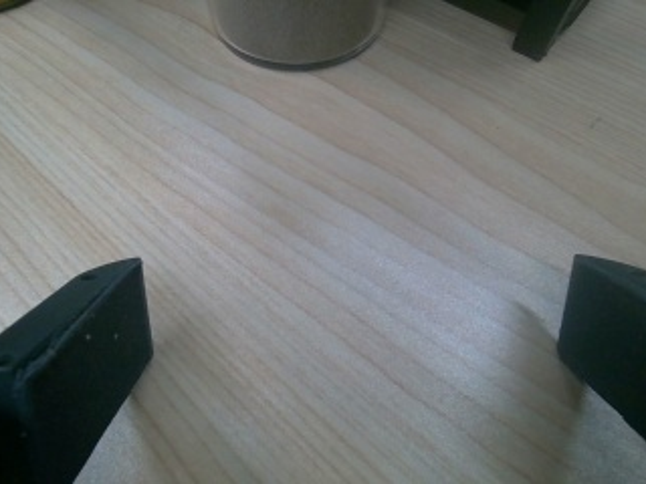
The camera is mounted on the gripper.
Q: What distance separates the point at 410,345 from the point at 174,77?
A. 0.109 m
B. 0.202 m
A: A
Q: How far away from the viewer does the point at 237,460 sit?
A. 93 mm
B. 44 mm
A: A
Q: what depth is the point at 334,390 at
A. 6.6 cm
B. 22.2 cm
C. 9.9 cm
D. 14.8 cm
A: C
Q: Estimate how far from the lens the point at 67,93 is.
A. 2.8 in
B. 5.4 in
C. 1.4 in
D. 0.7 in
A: B
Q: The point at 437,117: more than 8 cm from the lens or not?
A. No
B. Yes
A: B
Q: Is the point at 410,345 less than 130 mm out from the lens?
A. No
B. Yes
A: B
